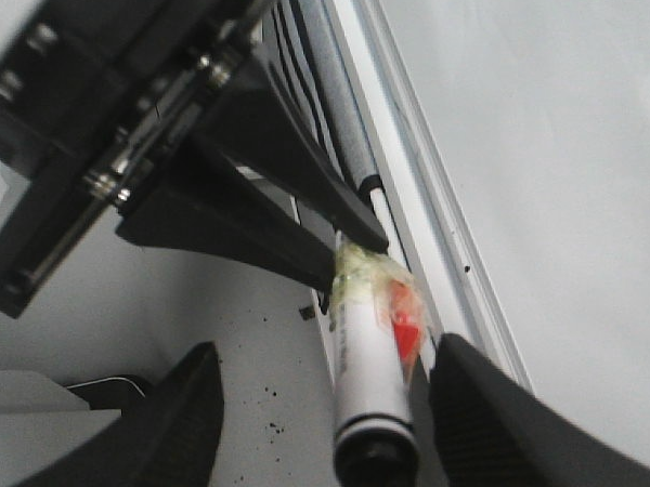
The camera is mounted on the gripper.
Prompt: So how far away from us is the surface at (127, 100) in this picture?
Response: ~121 mm

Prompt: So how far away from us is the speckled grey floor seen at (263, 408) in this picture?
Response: ~1059 mm

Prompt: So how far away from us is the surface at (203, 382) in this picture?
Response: ~95 mm

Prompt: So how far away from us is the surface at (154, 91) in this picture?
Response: ~126 mm

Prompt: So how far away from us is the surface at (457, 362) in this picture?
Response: ~98 mm

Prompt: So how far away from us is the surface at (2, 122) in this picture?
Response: ~126 mm

